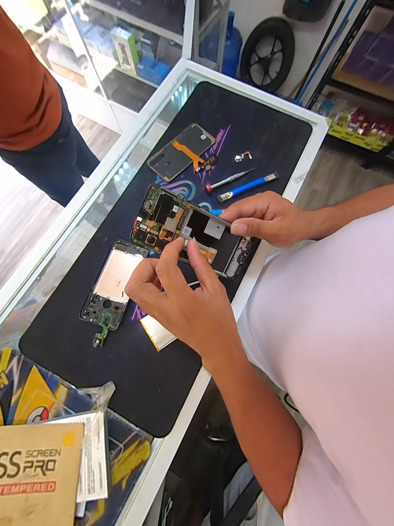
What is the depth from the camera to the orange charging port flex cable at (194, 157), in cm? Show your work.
Edges: (171, 143), (215, 161)
True size across the line of sight ≈ 10.3 cm
Apparent size = √((215 - 171)² + (161 - 143)²) = 48 px
Focal length ≈ 170 px
Distance = focal length · true size / apparent size = 170 · 10.3 / 48 = 36.5 cm
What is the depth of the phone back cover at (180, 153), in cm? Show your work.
Edges: (157, 175), (209, 133)
True size across the line of sight ≈ 14.7 cm
Apparent size = √((209 - 157)² + (175 - 133)²) = 67 px
Distance = focal length · true size / apparent size = 170 · 14.7 / 67 = 37.3 cm
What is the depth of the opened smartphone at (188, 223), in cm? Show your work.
Edges: (138, 211), (248, 255)
True size across the line of sight ≈ 15.0 cm
Apparent size = √((248 - 138)² + (255 - 211)²) = 118 px
Distance = focal length · true size / apparent size = 170 · 15.0 / 118 = 21.6 cm
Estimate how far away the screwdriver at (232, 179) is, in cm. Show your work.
Edges: (205, 192), (253, 168)
True size across the line of sight ≈ 11.1 cm
Apparent size = √((253 - 205)² + (192 - 168)²) = 54 px
Distance = focal length · true size / apparent size = 170 · 11.1 / 54 = 34.9 cm
